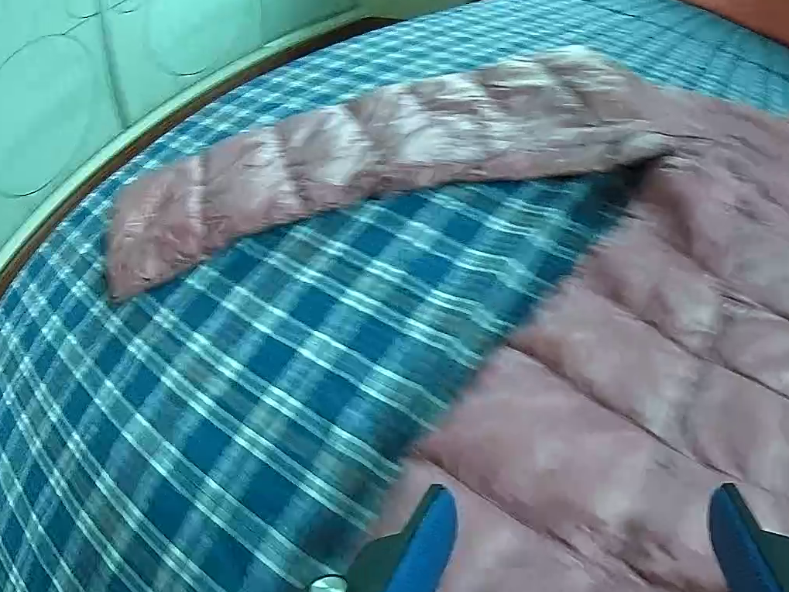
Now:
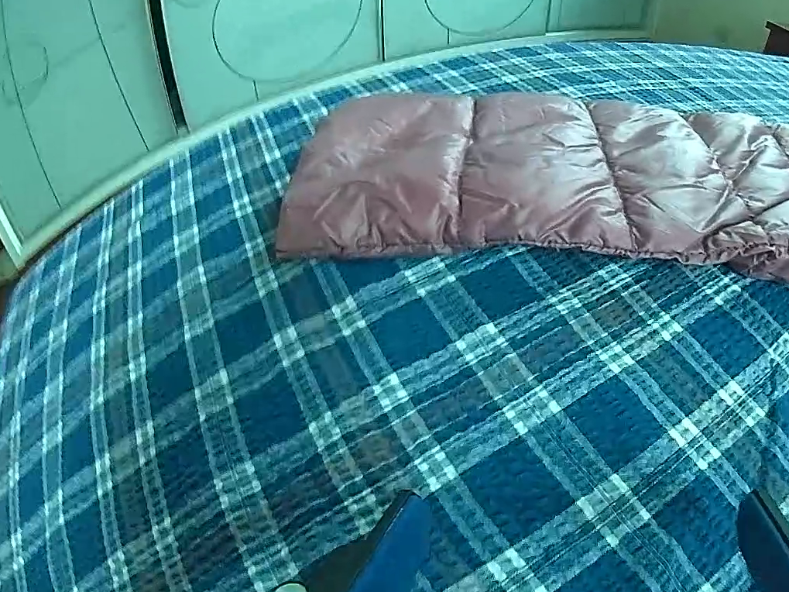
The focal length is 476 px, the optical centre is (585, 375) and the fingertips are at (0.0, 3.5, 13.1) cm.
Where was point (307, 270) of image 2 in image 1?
[133, 305]
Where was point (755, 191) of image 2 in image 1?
[386, 141]
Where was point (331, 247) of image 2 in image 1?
[144, 282]
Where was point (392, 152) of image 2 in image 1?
[159, 213]
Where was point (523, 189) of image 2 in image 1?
[235, 204]
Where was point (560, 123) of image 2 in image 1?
[254, 151]
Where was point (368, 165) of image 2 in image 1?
[148, 227]
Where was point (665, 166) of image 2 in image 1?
[323, 151]
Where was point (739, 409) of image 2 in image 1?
[383, 273]
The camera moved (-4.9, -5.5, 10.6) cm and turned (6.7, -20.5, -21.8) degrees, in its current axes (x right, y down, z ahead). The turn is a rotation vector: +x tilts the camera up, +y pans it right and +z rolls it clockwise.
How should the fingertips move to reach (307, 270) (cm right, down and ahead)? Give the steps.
Match in image 1: (133, 305)
Lens distortion: too large to triangulate
Depth by eye ≈ 15.2 cm
Right of the camera ≈ -10.4 cm
Down from the camera ≈ -3.9 cm
Offset = (right, down, depth) - fingertips = (-10.4, -3.9, 15.2) - (0.0, 3.5, 13.1) = (-10.4, -7.4, 2.1) cm
Is that point where the fingertips would close? no
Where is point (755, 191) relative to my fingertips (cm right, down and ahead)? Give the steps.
Match in image 1: (386, 141)
Lens distortion: too large to triangulate
Depth by eye ≈ 19.9 cm
Right of the camera ≈ 7.9 cm
Down from the camera ≈ -8.5 cm
Offset = (right, down, depth) - fingertips = (7.9, -8.5, 19.9) - (0.0, 3.5, 13.1) = (7.9, -12.0, 6.8) cm
Is that point where the fingertips would close? no
